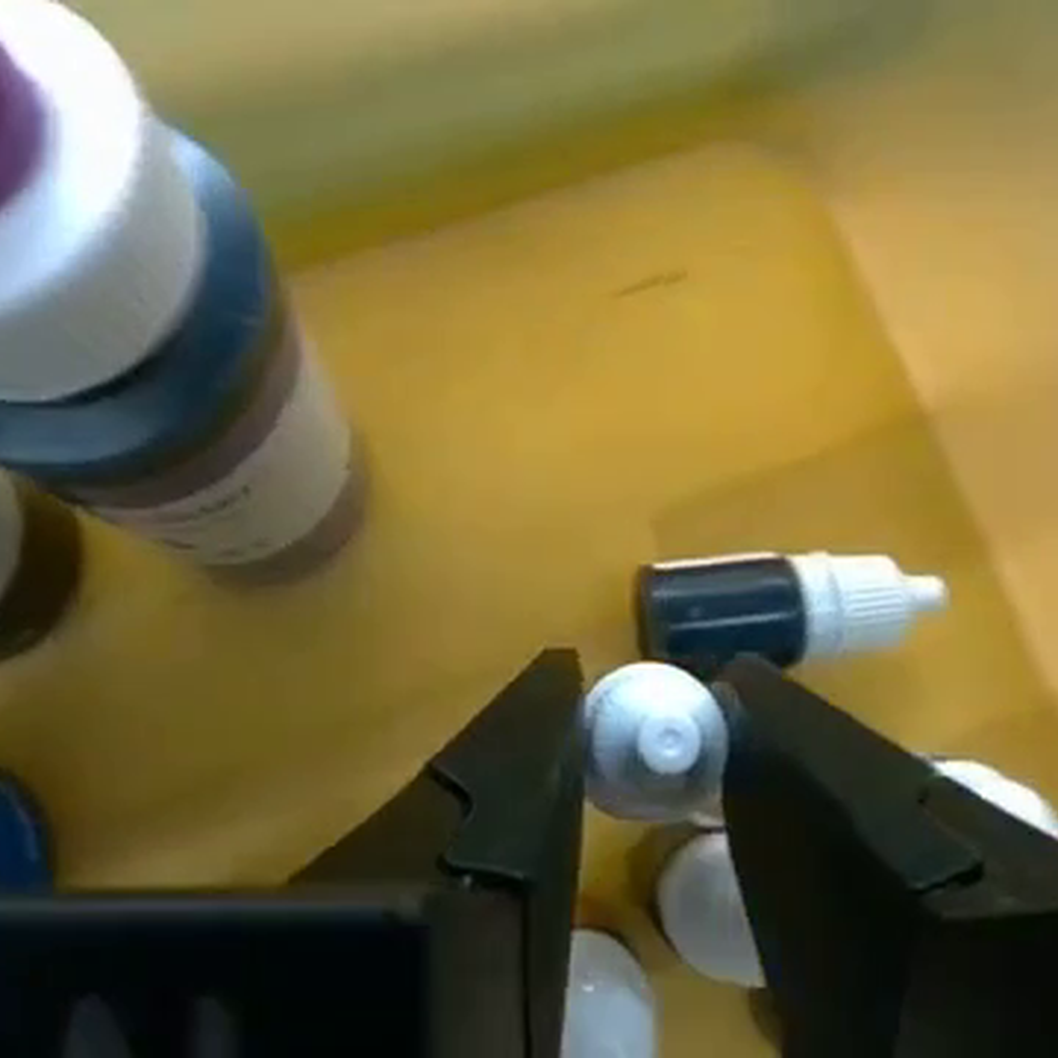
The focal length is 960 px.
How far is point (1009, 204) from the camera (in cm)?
18.0
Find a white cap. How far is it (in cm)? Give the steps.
Location: (650, 709)
Endpoints: (655, 662), (655, 821)
Span in the image = 821 − 662 = 159 px
True span ≈ 1.6 cm
Depth = focal length × true span ÷ span in the image = 960 × 1.6 ÷ 159 = 9.7 cm
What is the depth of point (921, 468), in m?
0.170
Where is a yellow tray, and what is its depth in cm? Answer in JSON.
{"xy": [783, 274], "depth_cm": 17.5}
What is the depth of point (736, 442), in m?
0.168
